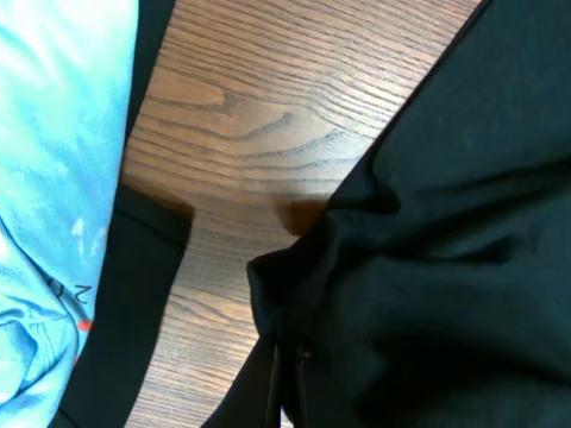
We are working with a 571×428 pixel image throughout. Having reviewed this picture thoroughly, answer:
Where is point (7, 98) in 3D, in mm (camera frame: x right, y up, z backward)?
(-145, 61, -201)

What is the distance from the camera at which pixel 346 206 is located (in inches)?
9.37

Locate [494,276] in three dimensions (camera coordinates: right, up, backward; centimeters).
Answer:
(13.6, -4.1, -25.0)

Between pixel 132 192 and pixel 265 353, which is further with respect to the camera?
pixel 132 192

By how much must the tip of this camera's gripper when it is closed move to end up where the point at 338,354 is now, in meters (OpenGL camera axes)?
(0.035, -0.060, -0.160)

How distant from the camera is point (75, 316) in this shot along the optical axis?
0.756 ft

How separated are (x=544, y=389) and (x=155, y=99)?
325 mm

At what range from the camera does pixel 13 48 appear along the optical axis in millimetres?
197

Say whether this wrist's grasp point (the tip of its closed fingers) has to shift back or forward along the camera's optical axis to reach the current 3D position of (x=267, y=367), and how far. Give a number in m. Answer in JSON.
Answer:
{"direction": "back", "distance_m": 0.022}

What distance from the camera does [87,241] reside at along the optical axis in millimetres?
220

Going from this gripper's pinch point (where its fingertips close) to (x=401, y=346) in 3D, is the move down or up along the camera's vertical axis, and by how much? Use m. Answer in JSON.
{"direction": "down", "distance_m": 0.056}

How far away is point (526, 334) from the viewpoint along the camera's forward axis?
26.2 cm

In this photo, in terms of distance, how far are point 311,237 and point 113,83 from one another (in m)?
0.141

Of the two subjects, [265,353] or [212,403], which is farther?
[212,403]

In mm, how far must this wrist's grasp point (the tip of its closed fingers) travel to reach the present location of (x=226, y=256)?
151

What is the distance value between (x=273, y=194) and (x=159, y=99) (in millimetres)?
84

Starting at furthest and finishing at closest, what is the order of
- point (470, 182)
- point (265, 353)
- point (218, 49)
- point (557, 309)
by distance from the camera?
point (557, 309), point (470, 182), point (218, 49), point (265, 353)

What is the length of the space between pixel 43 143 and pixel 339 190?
0.167m

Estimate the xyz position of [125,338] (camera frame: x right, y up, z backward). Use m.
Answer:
(-0.102, -0.079, -0.245)

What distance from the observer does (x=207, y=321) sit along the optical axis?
250 mm

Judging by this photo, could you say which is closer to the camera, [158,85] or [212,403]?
[158,85]

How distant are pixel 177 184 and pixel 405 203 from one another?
0.452 ft

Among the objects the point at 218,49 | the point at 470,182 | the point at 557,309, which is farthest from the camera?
the point at 557,309

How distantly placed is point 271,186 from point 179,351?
12.5cm

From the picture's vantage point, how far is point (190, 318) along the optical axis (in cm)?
24.9

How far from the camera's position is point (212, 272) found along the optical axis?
243 millimetres

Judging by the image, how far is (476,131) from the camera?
231 millimetres
